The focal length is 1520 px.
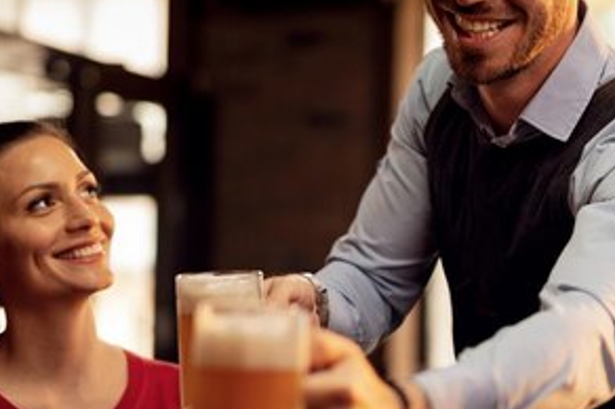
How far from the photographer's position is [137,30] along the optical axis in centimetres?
827

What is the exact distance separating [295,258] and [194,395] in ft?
22.1

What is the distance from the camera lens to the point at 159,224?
8.00m

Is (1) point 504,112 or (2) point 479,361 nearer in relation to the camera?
(2) point 479,361

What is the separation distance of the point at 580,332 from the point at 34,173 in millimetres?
1318

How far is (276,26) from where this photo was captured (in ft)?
26.6

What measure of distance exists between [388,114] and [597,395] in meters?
6.31

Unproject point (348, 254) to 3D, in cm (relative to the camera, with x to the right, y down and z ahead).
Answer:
(6, 7, 230)

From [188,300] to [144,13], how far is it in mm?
6810

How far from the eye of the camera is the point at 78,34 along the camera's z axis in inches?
311

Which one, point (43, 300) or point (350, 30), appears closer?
point (43, 300)

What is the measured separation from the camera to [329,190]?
784 cm

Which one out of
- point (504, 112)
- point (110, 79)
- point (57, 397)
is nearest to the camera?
point (504, 112)

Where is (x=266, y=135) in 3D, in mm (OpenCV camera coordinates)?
(-216, -363, 8134)

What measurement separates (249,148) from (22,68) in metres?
1.64

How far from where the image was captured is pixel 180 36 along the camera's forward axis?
8.28 m

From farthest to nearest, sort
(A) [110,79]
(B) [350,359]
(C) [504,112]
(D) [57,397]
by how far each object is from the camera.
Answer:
(A) [110,79], (D) [57,397], (C) [504,112], (B) [350,359]

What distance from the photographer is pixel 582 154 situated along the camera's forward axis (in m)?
1.95

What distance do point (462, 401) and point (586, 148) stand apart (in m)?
0.66

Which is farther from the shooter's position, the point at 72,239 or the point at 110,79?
the point at 110,79

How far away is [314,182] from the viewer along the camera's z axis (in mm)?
7897

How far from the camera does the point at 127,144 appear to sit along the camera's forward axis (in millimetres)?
7823

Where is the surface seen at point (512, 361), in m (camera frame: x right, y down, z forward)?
(0.19, 0.15, 1.41)
